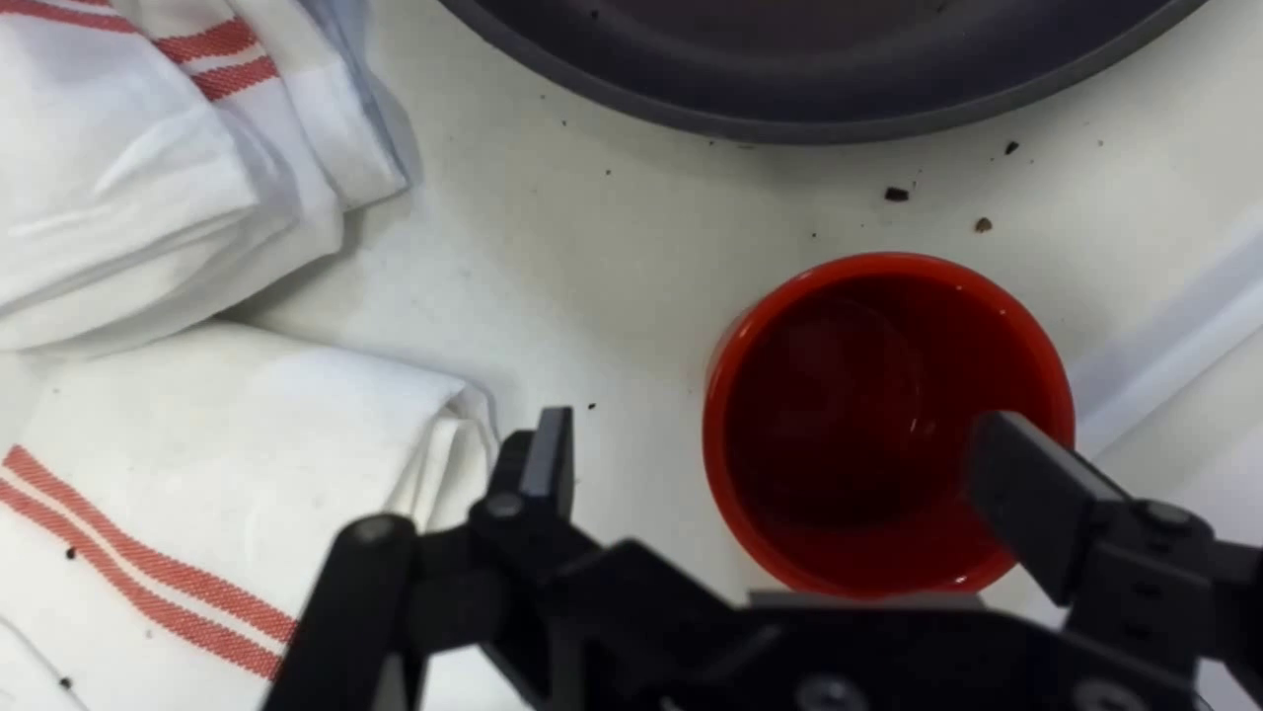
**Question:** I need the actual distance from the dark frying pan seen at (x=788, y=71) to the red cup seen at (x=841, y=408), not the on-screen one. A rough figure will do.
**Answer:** 118 mm

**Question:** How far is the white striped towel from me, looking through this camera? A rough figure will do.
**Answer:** 251 mm

